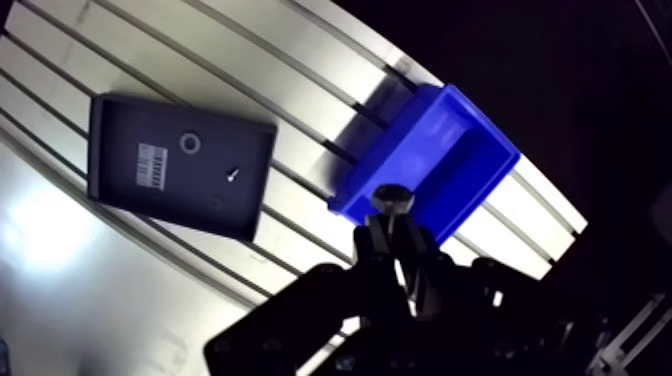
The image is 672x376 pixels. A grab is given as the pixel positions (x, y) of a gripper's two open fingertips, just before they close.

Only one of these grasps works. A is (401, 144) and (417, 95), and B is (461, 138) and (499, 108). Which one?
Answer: B

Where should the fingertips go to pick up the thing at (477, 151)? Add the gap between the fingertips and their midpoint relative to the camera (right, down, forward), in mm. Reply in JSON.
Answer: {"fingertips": [[387, 106], [430, 134]], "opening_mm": 49, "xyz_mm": [81, -66, 344]}

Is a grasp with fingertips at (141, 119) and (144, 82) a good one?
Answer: Yes

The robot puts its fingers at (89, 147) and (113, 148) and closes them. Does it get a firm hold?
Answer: Yes

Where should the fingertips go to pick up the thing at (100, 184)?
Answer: [[154, 227], [161, 191]]

